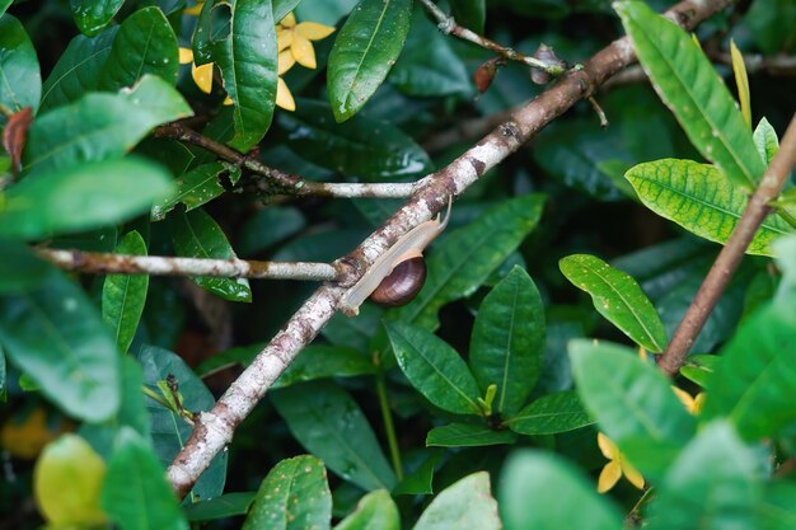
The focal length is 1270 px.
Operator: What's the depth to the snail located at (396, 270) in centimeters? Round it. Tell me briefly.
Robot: 49 centimetres or so.
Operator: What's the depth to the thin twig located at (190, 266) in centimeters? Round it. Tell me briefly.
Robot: 43 centimetres or so.
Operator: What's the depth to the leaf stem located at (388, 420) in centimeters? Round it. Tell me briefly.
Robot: 59 centimetres or so.
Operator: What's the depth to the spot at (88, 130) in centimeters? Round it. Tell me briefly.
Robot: 39 centimetres or so.
